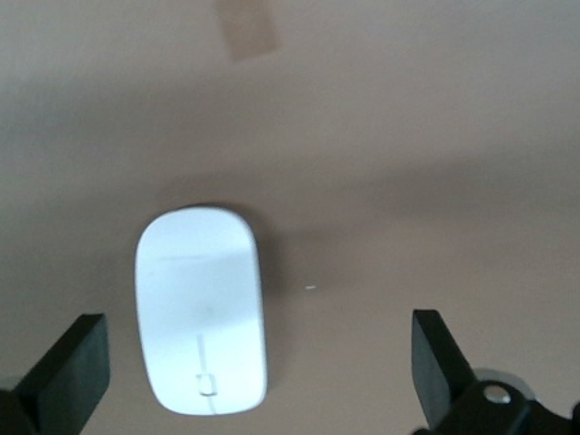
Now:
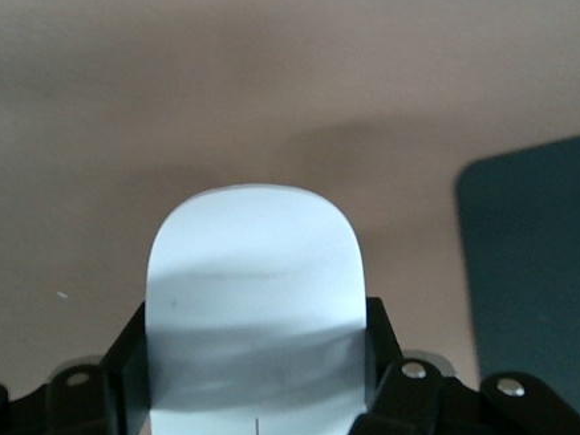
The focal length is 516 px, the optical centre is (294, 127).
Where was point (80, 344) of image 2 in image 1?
[313, 329]
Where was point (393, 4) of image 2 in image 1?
[568, 83]
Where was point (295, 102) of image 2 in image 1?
[493, 150]
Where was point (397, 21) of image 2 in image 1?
[570, 95]
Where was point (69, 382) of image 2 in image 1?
on the gripper
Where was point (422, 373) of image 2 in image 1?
on the gripper
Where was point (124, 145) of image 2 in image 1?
[368, 177]
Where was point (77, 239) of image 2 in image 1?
[325, 246]
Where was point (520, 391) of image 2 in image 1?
on the gripper
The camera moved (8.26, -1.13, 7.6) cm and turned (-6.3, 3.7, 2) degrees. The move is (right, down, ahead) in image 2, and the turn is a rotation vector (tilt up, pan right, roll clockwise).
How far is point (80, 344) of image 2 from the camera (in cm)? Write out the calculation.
In image 1: (313, 329)
Lens distortion: small
With the camera's turn undone = (313, 329) rotated by (6.3, -3.7, -2) degrees = (285, 266)
Parallax in x = 285 - 80 = 205 px
Pixels from centre = 285 - 294 = -9 px
Depth = (focal length × move right - pixels from centre × move ahead) / parallax = (516 × 8.26 - (-9) × 7.6) / 205 = (4262.16 - (-68.4)) / 205 = 4330.56 / 205 = 21.1 cm
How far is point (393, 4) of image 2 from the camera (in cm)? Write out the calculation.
In image 1: (568, 83)
Lens distortion: small
With the camera's turn undone = (568, 83) rotated by (6.3, -3.7, -2) degrees = (528, 18)
Parallax in x = 528 - 393 = 135 px
Pixels from centre = 528 - 294 = 234 px
Depth = (focal length × move right - pixels from centre × move ahead) / parallax = (516 × 8.26 - 234 × 7.6) / 135 = (4262.16 - 1778.4) / 135 = 2483.76 / 135 = 18.4 cm
